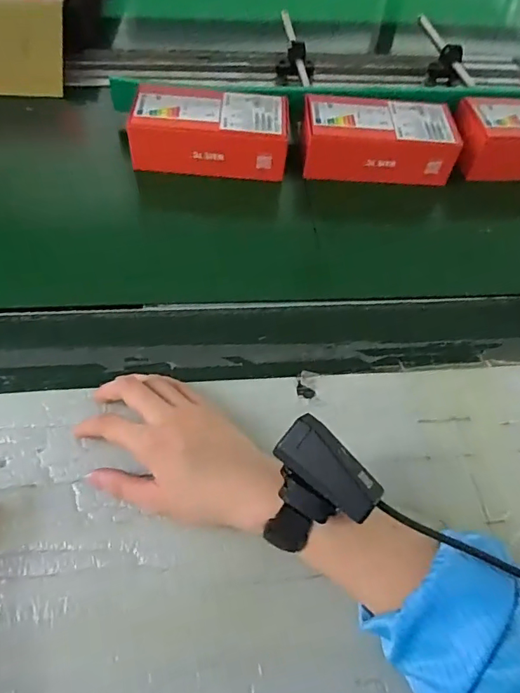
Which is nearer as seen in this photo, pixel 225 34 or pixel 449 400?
pixel 449 400

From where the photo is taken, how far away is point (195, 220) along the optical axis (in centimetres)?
65.8

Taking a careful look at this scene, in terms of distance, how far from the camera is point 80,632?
0.317 metres

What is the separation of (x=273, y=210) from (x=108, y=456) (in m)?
0.406

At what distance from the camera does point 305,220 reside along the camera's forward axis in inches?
26.16

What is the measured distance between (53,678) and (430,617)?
0.241 m

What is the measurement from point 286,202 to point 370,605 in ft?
1.624

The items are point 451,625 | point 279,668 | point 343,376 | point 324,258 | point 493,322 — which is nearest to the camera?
point 451,625

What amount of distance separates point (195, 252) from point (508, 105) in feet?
1.454

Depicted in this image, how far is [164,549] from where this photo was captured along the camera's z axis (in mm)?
346

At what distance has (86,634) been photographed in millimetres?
316

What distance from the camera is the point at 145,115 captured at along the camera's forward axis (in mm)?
549

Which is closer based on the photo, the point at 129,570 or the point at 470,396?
the point at 129,570

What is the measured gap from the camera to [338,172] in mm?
605

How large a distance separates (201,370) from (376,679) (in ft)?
0.868

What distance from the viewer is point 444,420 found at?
417 millimetres

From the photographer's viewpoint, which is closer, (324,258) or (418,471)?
(418,471)

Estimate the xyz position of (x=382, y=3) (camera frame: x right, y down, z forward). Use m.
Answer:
(0.259, -0.724, 1.063)

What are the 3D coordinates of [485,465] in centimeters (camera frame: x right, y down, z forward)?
(18.5, 9.8, 39.7)

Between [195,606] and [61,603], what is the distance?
9.2cm

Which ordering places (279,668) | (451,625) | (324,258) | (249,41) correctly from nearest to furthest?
(451,625) → (279,668) → (324,258) → (249,41)

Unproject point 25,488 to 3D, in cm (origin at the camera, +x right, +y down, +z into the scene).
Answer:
(-18.1, 11.0, 36.7)

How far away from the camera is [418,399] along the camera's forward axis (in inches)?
16.60
